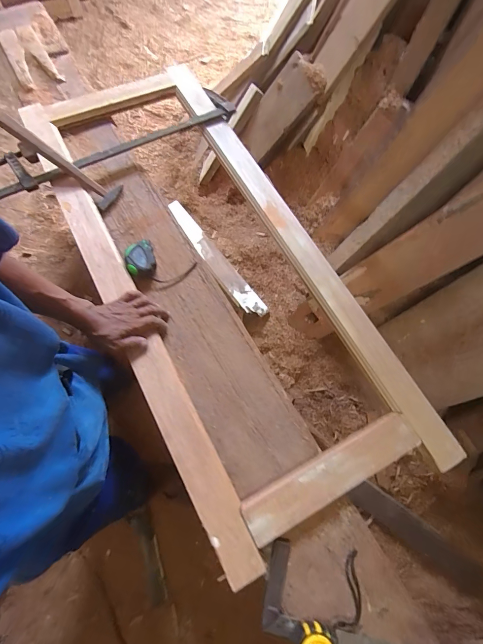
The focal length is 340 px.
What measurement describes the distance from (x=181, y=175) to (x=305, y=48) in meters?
0.661

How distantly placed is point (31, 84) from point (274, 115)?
75.7 centimetres

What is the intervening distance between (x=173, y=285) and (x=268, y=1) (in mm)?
1861

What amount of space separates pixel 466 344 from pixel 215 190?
1.091 meters

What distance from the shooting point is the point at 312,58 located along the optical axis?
115.4cm

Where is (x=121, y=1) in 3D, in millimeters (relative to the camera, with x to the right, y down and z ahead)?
(-612, -1632, 1727)

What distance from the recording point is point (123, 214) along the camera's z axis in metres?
0.809

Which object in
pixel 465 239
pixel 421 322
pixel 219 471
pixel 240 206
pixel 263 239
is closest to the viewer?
pixel 219 471

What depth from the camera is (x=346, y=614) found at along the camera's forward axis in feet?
1.814

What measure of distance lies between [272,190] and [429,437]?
0.628 m

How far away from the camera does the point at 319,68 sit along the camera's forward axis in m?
1.066

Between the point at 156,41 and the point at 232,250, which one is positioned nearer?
the point at 232,250

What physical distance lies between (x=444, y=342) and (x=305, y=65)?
0.968 metres

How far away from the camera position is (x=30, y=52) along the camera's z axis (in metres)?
0.927

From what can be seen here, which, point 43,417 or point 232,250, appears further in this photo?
point 232,250

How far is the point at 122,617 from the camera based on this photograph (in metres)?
1.089

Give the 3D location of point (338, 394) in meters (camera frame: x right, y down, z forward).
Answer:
(0.320, 0.238, 1.118)

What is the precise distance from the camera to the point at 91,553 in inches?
44.73

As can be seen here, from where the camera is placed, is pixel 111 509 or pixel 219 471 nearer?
pixel 219 471

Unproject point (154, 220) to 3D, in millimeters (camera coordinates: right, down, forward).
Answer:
(-206, -241, 802)

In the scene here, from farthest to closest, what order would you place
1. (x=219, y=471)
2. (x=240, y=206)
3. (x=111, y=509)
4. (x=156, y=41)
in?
(x=156, y=41) > (x=240, y=206) > (x=111, y=509) > (x=219, y=471)

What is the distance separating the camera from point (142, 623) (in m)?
1.086

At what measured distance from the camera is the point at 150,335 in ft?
2.194
